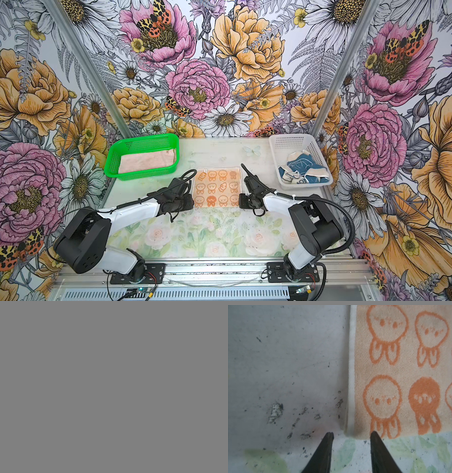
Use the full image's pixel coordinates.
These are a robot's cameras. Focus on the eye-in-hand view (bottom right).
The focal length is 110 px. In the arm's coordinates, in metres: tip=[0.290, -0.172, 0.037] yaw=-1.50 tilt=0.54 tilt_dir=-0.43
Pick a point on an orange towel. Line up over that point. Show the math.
Orange towel: pixel (430, 355)
Going straight down, the gripper lands at: (345, 429)
Offset right in the picture: about 0.104 m
Offset up in the picture: about 0.072 m
Picture right, in the arm's axes = (cos(yaw), sin(yaw)) = (cos(-1.50), sin(-1.50)) = (0.071, -0.997)
Picture up, in the arm's axes = (-sin(yaw), cos(yaw)) = (0.997, 0.071)
Move = offset right * picture right + offset up * picture up = 0.104 * (0.071, -0.997) + 0.072 * (0.997, 0.071) = (0.079, -0.099) m
Target = tip + move = (0.290, -0.172) + (0.079, -0.099) = (0.369, -0.271) m
Length of the move = sqrt(0.079^2 + (-0.099)^2) = 0.127 m
Lined up before moving (within 0.02 m)? 0.127 >= 0.02, so no
